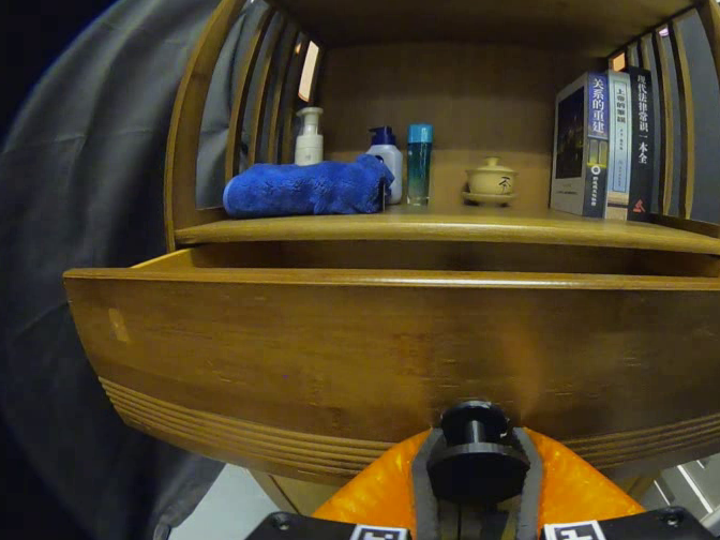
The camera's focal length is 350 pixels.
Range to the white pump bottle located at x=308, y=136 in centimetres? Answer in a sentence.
The scene depth at the white pump bottle located at x=308, y=136 is 52.8 cm.
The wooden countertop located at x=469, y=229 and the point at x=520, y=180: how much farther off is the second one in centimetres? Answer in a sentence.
Taking the wooden countertop located at x=469, y=229 as the reference, the point at x=520, y=180 is farther away by 30.2 cm.
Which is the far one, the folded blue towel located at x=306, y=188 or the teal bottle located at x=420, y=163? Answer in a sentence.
Of the folded blue towel located at x=306, y=188 and the teal bottle located at x=420, y=163, the one with the larger depth is the teal bottle.
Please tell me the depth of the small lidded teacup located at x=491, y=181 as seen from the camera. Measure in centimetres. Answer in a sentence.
Looking through the camera, the small lidded teacup located at x=491, y=181 is about 47.7 cm away.
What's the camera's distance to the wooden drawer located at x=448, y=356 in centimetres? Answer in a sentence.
The image puts the wooden drawer located at x=448, y=356 at a depth of 12.9 cm.
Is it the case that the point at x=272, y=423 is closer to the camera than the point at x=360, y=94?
yes
